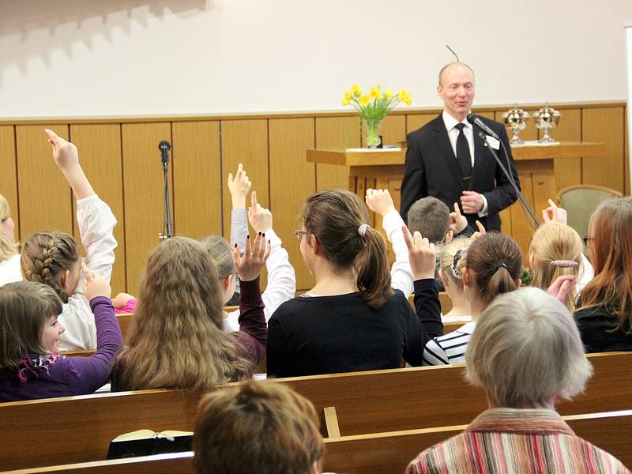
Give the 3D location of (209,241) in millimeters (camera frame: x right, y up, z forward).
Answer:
(-389, -16, 5347)

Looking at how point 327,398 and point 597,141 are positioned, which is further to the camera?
point 597,141

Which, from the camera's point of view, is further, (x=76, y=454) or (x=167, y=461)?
(x=76, y=454)

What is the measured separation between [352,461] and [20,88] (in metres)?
8.79

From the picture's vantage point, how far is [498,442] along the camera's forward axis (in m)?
2.72

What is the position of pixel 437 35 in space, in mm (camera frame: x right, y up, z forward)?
(1041, 1727, 12549)

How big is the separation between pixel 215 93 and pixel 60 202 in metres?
1.56

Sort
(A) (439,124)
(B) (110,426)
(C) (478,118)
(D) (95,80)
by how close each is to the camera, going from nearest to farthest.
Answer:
(B) (110,426) → (C) (478,118) → (A) (439,124) → (D) (95,80)

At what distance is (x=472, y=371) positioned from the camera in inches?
114

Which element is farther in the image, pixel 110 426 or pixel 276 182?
pixel 276 182

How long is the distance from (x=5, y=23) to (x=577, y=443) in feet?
31.1

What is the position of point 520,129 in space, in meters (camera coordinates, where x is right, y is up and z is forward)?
(1.58, 0.84, 11.34)

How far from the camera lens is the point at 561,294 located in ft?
15.2

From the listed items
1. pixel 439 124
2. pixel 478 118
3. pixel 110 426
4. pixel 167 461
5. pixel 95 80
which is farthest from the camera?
pixel 95 80

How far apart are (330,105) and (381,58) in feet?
1.95

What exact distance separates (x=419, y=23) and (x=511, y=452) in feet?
33.0

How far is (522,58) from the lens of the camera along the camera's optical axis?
12.8 metres

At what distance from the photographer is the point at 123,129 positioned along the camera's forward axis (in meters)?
11.9

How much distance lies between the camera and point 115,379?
13.9ft

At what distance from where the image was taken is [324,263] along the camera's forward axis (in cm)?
437

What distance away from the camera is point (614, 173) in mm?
13211

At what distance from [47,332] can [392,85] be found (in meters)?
8.68

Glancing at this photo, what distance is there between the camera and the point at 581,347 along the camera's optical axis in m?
2.96
